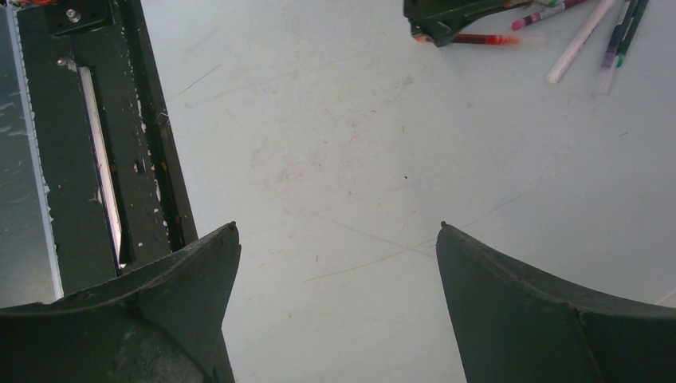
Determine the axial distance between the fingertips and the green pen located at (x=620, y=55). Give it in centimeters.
Something like 26.3 cm.

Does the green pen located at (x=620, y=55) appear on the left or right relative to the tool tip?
I'm going with right.

